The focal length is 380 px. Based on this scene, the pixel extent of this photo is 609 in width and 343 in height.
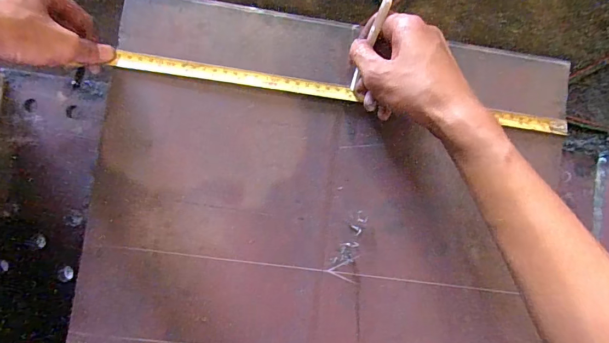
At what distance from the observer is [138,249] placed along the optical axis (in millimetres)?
342

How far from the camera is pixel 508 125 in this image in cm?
38.5

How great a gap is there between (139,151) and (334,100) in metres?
0.190

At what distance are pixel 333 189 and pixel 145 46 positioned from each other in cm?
22.7

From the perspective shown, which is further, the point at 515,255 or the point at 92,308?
the point at 92,308

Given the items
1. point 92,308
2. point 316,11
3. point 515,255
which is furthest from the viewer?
point 316,11

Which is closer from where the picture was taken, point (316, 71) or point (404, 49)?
point (404, 49)

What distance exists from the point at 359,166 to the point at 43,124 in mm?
629

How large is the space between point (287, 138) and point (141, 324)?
0.703ft

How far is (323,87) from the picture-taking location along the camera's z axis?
0.374 metres

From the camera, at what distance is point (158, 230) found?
1.141 ft

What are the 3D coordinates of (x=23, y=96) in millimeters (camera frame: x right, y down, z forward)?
(-515, -137, 698)

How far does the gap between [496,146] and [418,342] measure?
0.215m

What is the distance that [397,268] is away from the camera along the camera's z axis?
367mm

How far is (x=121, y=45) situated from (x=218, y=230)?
0.198 metres

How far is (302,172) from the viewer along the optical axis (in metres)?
0.366

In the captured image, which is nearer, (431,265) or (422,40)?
(422,40)

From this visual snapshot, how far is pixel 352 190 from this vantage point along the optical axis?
1.210ft

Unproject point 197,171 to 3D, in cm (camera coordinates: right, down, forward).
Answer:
(-10.0, 0.0, 35.8)

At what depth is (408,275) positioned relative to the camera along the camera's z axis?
36.7 cm

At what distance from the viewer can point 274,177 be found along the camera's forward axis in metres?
0.363

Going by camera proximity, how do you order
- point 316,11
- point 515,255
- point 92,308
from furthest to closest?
point 316,11 → point 92,308 → point 515,255

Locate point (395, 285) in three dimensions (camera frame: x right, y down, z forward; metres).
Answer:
(0.087, 0.110, 0.366)
